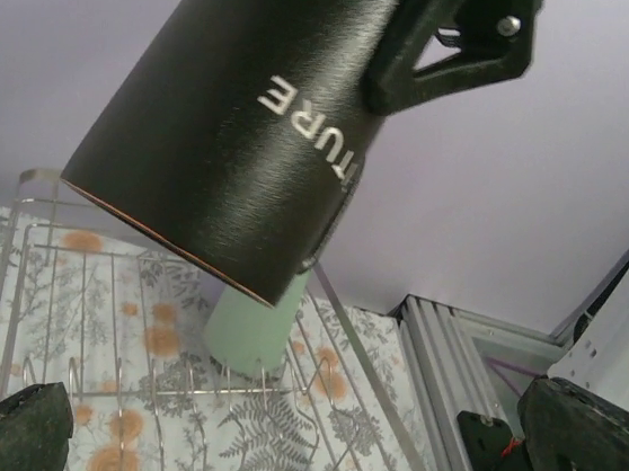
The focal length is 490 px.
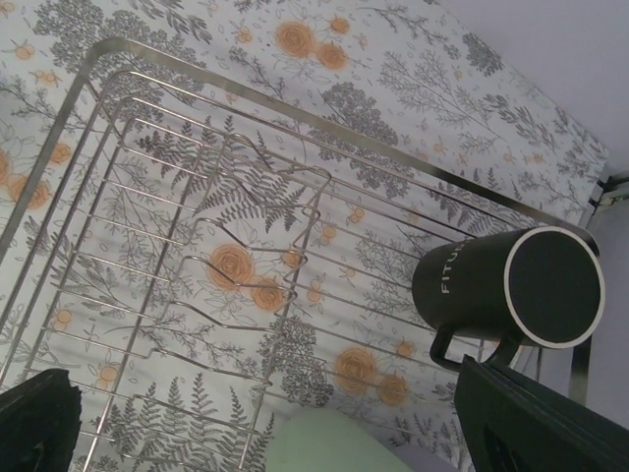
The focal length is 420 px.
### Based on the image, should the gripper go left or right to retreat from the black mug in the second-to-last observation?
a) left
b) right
b

